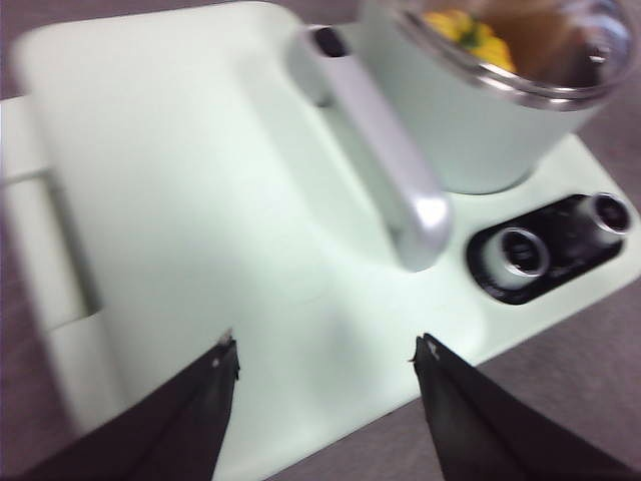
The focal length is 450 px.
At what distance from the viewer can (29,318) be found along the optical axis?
0.260 meters

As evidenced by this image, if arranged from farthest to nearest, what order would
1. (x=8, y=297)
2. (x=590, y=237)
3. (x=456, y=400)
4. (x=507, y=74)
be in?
(x=590, y=237), (x=8, y=297), (x=507, y=74), (x=456, y=400)

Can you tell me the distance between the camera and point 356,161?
237 mm

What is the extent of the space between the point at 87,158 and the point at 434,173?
16.3 centimetres

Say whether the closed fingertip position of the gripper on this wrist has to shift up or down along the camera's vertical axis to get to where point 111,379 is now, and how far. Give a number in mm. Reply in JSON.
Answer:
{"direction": "down", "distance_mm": 28}

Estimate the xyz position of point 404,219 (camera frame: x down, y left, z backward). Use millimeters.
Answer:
(-10, -35, -211)

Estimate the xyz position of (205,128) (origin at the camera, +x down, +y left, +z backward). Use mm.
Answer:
(-59, 64, -238)

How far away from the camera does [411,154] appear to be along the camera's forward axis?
8.32 inches

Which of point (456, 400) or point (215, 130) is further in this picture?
point (215, 130)

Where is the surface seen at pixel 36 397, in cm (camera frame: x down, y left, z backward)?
(8.3, 15.5, -24.2)

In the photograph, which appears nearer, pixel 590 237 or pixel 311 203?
pixel 311 203

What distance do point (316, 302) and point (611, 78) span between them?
0.197 m

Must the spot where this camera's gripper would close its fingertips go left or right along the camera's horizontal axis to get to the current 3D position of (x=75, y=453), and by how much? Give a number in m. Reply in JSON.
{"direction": "left", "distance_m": 0.041}

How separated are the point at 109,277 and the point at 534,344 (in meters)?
0.279

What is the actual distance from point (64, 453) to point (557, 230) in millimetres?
306

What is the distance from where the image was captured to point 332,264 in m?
0.218

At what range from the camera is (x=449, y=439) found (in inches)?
3.83

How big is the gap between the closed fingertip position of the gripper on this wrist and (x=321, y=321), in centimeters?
7.2

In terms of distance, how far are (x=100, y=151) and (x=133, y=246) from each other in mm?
54

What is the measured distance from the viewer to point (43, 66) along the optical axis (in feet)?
0.765

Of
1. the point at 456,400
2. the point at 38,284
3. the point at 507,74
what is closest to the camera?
the point at 456,400

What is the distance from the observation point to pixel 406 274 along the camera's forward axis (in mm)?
224

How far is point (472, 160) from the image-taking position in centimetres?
27.4

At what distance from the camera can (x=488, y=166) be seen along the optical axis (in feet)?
0.911

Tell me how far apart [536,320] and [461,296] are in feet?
0.247

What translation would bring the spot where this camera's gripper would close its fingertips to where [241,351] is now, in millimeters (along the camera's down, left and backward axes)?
(19, 36, -58)

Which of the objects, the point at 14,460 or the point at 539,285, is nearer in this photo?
the point at 14,460
